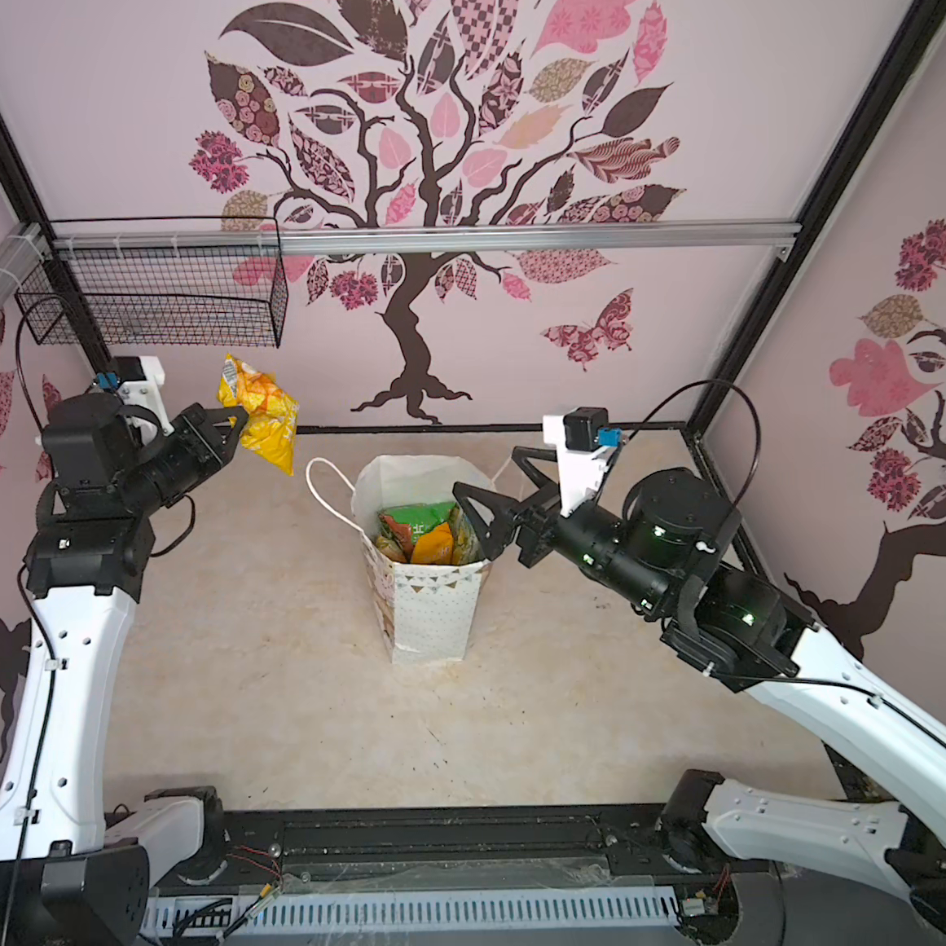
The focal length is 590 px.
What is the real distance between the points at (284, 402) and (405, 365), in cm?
53.9
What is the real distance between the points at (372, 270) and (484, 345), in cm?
27.0
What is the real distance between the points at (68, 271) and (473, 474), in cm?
74.0
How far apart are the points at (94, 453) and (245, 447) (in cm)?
21.0
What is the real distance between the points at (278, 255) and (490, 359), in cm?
45.9
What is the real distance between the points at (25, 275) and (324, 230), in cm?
44.6
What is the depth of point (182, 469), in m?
0.577
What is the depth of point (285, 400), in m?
0.689
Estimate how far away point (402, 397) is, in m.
1.231
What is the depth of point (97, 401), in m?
0.506
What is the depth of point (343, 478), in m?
0.787
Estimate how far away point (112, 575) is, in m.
0.458
